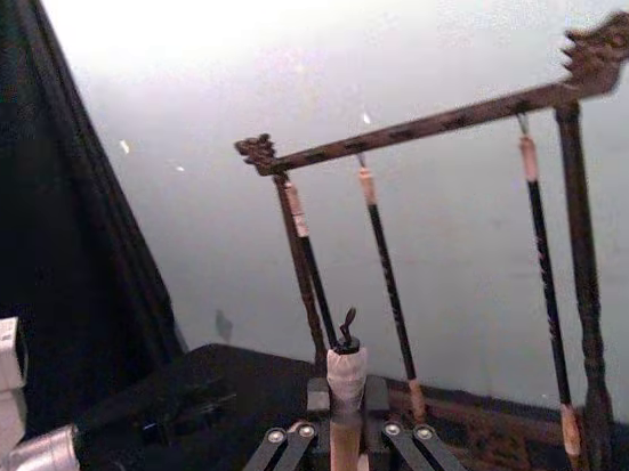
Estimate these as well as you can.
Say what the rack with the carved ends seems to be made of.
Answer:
It seems to be made of dark wood.
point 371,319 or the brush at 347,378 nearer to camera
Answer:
brush at 347,378
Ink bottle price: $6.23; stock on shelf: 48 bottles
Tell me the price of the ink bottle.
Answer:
$6.23
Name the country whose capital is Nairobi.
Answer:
Kenya
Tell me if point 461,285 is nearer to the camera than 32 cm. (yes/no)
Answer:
No.
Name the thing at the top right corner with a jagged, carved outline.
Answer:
The carved end of the rack's crossbar
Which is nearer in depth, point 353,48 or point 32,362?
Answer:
point 353,48
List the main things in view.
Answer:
A dark rack with brushes hanging from it, a gripper holding another brush, a pale wall, a dark curtain, and a white and silver object at the left edge.
